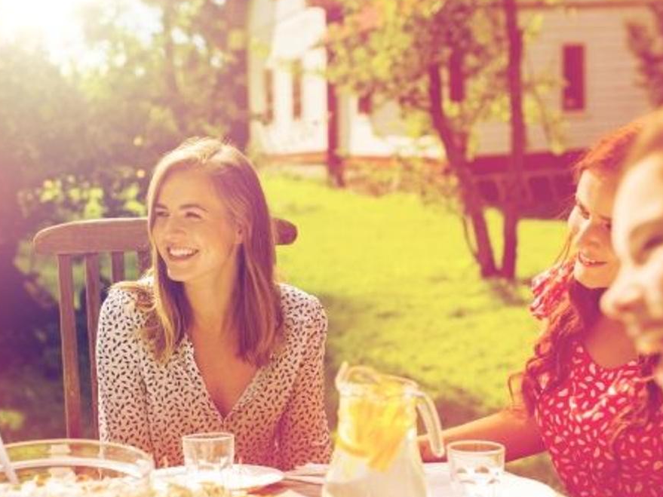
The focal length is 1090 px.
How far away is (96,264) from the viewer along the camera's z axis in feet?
11.5

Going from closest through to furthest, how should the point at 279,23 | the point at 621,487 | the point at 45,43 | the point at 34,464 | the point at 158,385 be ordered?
1. the point at 34,464
2. the point at 621,487
3. the point at 158,385
4. the point at 45,43
5. the point at 279,23

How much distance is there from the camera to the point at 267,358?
317 cm

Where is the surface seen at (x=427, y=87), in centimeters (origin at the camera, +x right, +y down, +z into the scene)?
(89, -149, 1028)

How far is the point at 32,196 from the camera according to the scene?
6367 millimetres

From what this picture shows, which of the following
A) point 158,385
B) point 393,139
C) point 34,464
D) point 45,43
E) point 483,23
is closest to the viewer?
point 34,464

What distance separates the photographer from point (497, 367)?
7.41m

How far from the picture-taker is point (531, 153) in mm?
17081

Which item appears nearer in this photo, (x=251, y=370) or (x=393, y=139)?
(x=251, y=370)

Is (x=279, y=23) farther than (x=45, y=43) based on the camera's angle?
Yes

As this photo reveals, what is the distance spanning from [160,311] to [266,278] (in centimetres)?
35

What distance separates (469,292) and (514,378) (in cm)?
690

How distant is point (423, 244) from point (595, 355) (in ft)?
32.7

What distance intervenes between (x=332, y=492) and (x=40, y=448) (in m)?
0.63

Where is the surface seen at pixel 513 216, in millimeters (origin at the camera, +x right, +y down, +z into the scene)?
(1610, -285, 9821)

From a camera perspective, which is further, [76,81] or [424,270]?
[424,270]

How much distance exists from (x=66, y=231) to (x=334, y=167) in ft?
58.7

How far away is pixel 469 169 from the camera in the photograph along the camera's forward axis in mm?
10326

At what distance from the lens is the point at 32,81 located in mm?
6276

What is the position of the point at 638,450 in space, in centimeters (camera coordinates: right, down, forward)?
(72, 48, 259)

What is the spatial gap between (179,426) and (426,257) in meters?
8.78

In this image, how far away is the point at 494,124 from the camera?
1754cm

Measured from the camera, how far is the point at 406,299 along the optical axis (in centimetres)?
967
